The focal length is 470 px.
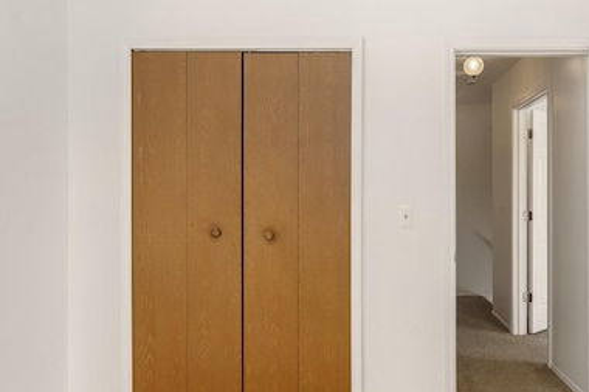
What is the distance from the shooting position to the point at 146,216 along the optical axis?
8.47 ft

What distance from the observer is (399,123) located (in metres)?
2.38

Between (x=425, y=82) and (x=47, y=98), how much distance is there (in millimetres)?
1879

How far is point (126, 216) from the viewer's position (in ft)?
8.46

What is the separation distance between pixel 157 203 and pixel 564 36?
2.28 m

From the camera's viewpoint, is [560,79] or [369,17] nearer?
[369,17]

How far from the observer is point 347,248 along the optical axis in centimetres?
242

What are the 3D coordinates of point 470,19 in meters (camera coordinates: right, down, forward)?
(0.92, -0.92, 2.34)

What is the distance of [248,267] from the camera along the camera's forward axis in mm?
2498

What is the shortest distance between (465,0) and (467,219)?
151 inches

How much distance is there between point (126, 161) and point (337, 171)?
109 centimetres

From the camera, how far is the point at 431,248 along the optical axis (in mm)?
2353

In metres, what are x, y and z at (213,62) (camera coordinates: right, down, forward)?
(-0.41, -0.69, 2.53)

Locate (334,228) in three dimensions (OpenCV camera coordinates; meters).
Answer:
(0.21, 0.17, 2.43)

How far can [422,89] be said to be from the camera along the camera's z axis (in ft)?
7.76

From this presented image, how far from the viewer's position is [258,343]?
2.49m

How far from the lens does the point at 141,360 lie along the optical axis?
258cm

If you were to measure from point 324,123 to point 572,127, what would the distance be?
163 cm

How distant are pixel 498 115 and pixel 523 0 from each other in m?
2.31

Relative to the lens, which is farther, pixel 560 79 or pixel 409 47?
pixel 560 79

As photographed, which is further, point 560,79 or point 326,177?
point 560,79
